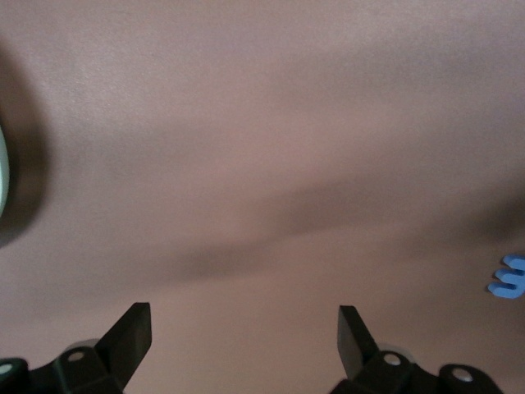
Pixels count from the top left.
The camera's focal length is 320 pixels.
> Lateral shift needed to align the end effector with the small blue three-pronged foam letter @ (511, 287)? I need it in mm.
right 214 millimetres
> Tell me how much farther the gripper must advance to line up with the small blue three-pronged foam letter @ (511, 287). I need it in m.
0.10 metres
